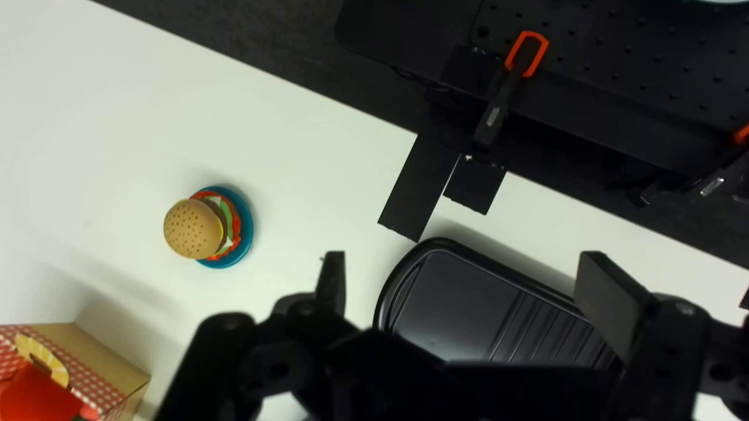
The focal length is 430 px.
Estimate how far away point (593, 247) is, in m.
0.43
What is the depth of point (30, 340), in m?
0.48
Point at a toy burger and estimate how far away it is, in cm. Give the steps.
Position in the image: (209, 230)
Edge pixels: (171, 207), (251, 242)
Apparent size = √((251 − 171)² + (242 − 207)²) = 87 px
Physical size ≈ 9.7 cm
Distance from the camera = focal length × physical size / apparent size = 430 × 9.7 / 87 = 47.9 cm
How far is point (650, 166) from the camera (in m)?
0.42
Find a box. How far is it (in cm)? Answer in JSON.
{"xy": [84, 367], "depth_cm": 51.1}
